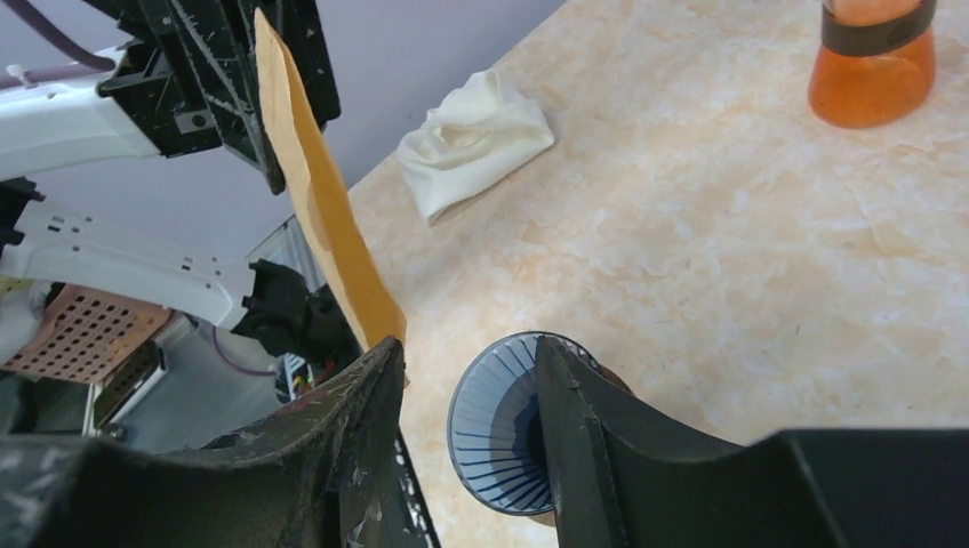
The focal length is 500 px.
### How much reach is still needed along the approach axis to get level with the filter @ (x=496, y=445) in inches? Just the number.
0.9

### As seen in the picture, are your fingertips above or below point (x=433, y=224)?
below

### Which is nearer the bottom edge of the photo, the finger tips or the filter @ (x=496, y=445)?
the filter @ (x=496, y=445)

